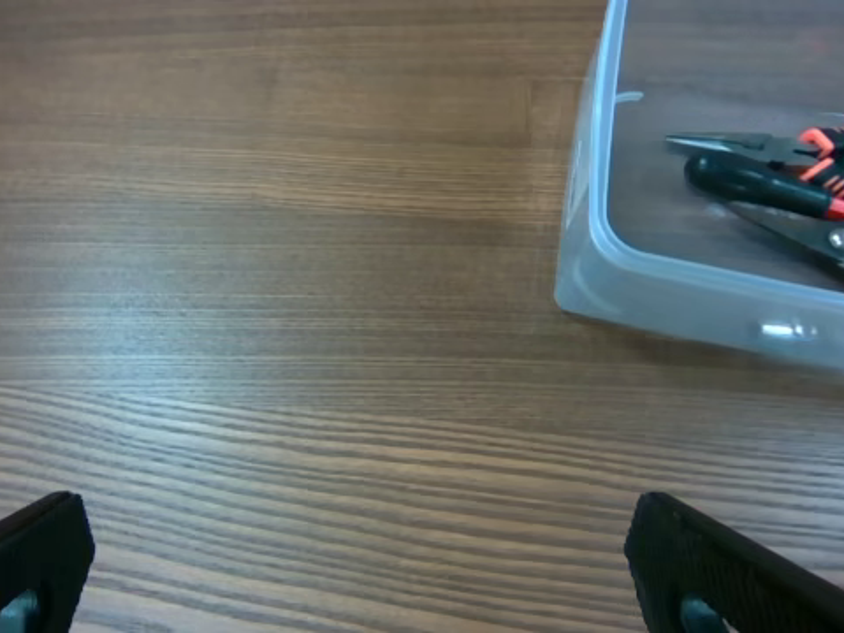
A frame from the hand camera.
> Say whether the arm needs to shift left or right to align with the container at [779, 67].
Right.
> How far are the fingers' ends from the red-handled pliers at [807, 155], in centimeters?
~36.7 centimeters.
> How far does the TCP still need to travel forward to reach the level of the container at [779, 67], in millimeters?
~318 millimeters.
